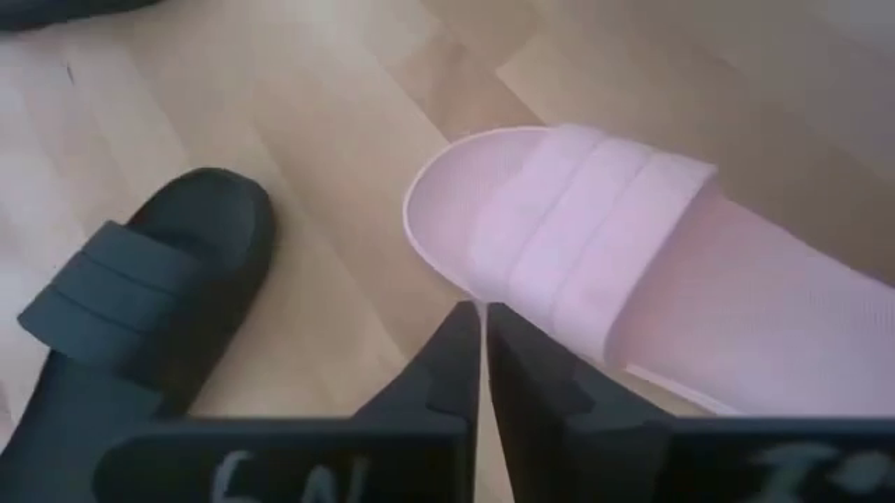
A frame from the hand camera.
<question>Along the gripper's forward direction, how far do the fingertips have left to the black slide near (137,312)?</question>
<answer>About 0.102 m</answer>
<question>would 0.22 m of forward travel leave the gripper short of the wide strap near (109,301)</question>
<answer>No</answer>
<question>Before approaching the pink slide near (576,224), how far must I move horizontally and vertically to be lined up?</question>
<answer>Right 0.042 m, up 0.001 m</answer>
<question>In gripper-forward terms, how far away is the pink slide near (576,224) from the tips?</question>
<answer>About 0.077 m</answer>
